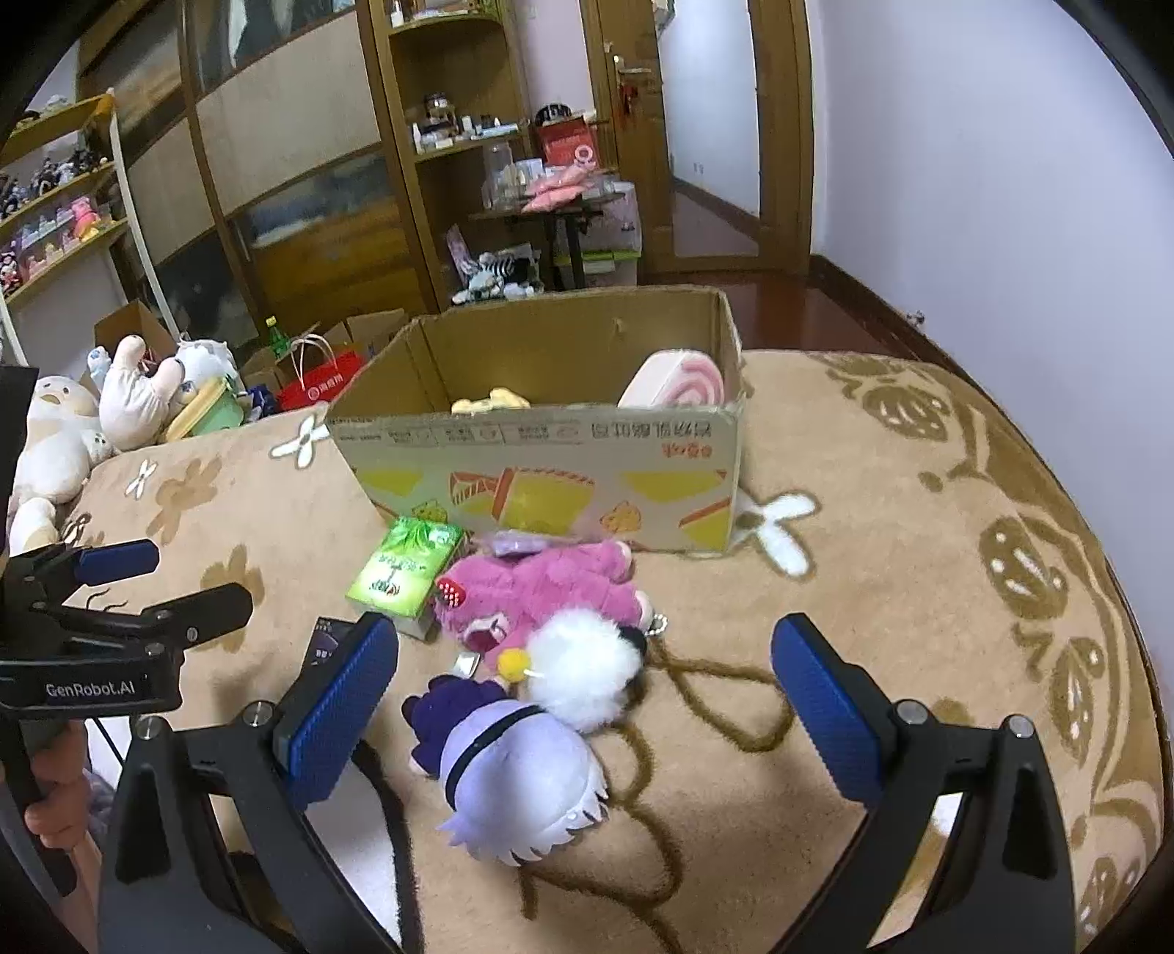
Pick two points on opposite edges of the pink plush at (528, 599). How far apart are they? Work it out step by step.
Physical span ~ 10.9 cm
Edges: (439, 621), (628, 575)
Span in the image = sqrt((628 - 439)**2 + (621 - 575)**2) = 195 px
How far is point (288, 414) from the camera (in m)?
0.487
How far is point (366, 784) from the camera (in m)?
0.187
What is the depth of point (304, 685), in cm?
7.1
